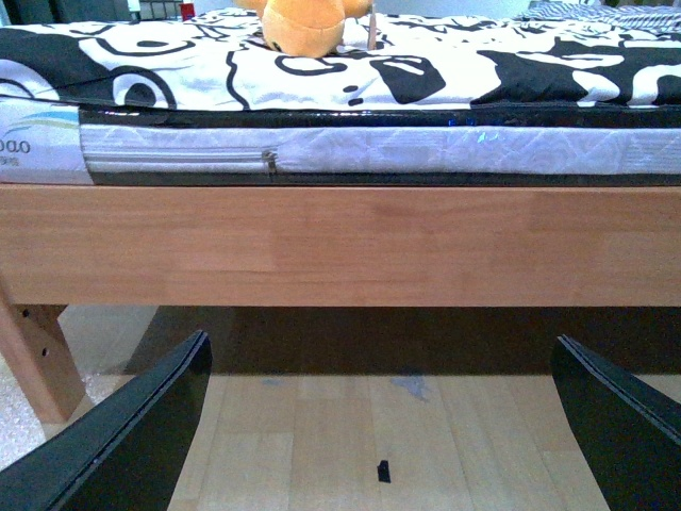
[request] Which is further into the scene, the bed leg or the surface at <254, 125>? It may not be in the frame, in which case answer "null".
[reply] the bed leg
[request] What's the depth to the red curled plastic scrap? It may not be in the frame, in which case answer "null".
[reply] null
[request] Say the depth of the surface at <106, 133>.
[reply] 0.445 meters
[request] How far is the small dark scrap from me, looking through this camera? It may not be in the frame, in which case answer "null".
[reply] 0.617 meters
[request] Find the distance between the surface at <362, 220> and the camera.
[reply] 0.498 meters
